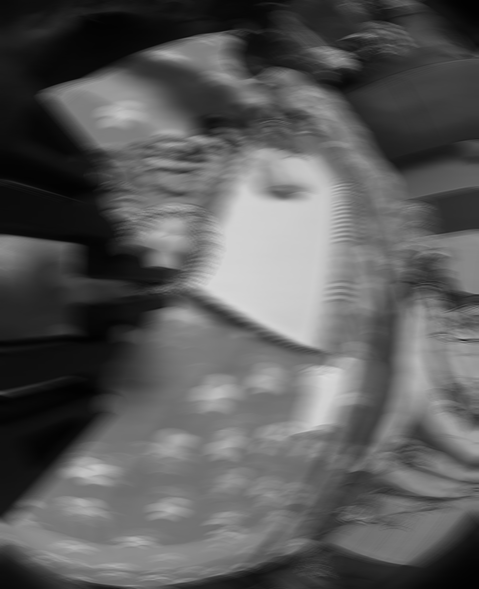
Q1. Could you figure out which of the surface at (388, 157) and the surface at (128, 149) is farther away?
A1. surface at (388, 157)

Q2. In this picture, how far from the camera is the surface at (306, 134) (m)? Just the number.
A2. 0.304

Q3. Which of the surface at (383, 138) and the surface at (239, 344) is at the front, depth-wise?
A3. surface at (239, 344)

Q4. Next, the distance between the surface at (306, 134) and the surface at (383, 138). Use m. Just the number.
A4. 1.281

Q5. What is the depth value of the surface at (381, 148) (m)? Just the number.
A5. 1.030

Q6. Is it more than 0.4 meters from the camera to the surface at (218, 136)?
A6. No.

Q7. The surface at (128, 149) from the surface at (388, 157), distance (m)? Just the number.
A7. 1.660

